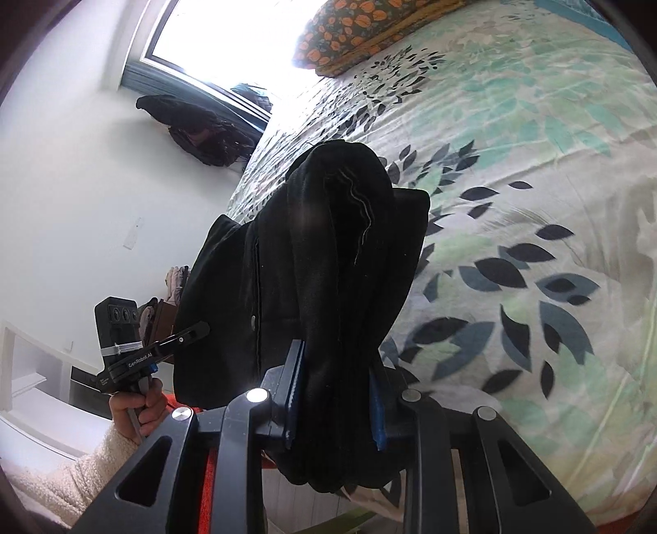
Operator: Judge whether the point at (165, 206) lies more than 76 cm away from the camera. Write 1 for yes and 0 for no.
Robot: 1
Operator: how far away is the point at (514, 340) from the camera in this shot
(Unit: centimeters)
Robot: ~13.4 cm
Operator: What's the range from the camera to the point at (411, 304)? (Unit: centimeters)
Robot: ~20.7 cm
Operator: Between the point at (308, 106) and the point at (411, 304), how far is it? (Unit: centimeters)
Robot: ~98.4 cm
